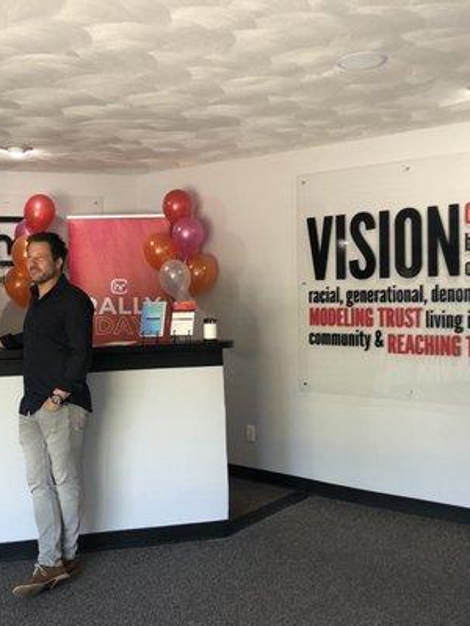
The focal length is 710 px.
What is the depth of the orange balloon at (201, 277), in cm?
501.2
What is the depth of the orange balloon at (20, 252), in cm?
506.2
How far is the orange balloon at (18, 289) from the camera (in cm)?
512.1
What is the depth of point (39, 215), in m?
5.160
